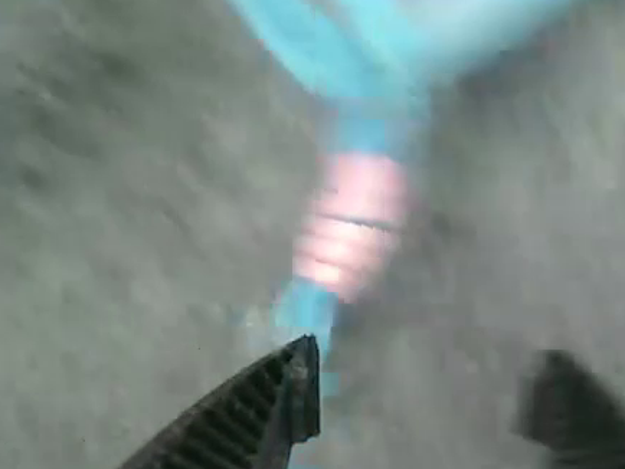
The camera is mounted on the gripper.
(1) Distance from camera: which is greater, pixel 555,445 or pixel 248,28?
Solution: pixel 248,28
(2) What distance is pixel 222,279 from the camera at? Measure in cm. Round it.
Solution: 22 cm
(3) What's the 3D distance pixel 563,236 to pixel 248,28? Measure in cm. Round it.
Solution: 13 cm
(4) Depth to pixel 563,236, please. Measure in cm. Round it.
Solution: 23 cm
